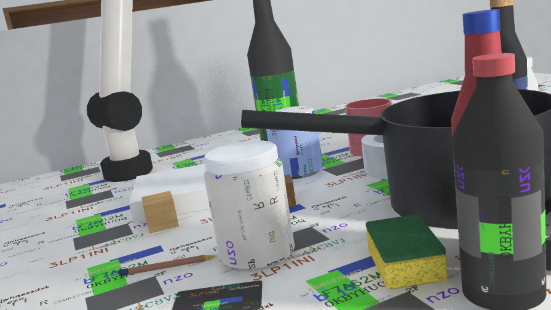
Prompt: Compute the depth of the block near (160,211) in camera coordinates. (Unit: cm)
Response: 72.2

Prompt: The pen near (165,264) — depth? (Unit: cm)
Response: 61.3

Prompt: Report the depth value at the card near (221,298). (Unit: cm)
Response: 53.3

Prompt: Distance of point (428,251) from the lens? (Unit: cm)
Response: 49.4

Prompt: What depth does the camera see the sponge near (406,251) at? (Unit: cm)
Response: 49.9

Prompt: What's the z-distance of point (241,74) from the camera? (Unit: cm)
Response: 125.5

